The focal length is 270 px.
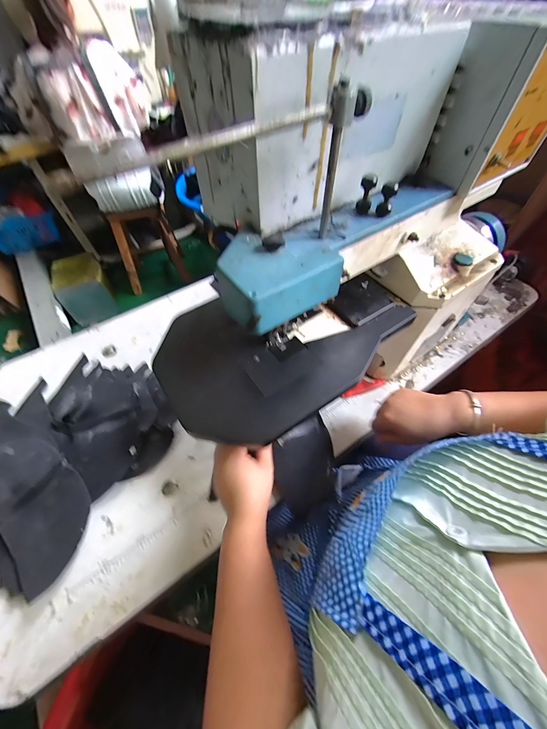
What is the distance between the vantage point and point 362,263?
1.162 feet

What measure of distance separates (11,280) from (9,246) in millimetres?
223

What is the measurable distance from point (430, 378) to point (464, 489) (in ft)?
1.225

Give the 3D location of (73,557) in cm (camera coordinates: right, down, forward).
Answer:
(-27.7, 26.8, 38.0)

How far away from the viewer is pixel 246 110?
22.4 centimetres

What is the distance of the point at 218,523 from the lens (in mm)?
406

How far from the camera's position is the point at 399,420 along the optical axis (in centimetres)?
36.7

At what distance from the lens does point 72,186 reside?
5.596 feet

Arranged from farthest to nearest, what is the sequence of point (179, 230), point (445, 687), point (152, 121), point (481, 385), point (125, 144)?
point (179, 230) > point (152, 121) > point (125, 144) > point (481, 385) > point (445, 687)

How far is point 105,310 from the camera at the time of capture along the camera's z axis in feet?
5.590

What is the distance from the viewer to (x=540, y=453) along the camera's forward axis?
216mm

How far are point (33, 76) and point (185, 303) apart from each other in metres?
1.471

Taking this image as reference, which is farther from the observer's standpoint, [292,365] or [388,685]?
[292,365]

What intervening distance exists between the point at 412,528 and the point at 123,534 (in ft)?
1.308

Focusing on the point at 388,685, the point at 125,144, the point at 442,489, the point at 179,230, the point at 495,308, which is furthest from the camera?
the point at 179,230

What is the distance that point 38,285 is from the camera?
1682mm

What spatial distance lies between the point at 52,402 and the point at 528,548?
2.151 feet

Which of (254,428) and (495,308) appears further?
(495,308)

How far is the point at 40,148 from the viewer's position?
56.10 inches

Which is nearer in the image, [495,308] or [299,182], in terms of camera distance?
[299,182]

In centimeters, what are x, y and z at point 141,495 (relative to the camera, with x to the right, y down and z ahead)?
(-20.8, 20.7, 43.1)

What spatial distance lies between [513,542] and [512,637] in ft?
0.173

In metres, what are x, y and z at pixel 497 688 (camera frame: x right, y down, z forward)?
(0.104, 0.151, 0.127)
